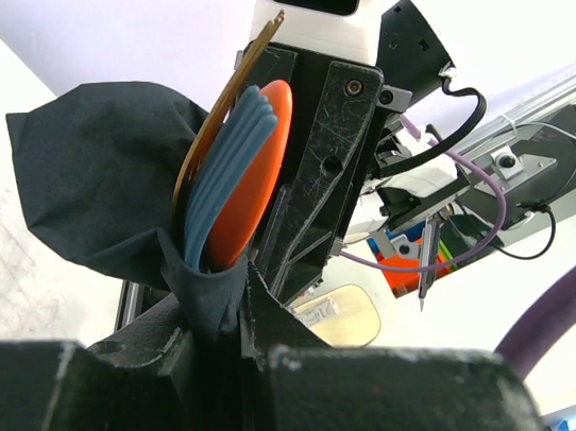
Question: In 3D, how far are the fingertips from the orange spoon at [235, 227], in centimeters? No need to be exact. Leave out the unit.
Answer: 6

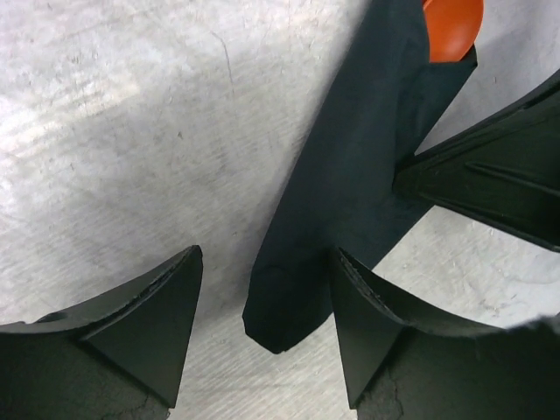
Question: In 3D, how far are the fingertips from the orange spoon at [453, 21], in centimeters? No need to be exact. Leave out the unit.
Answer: 14

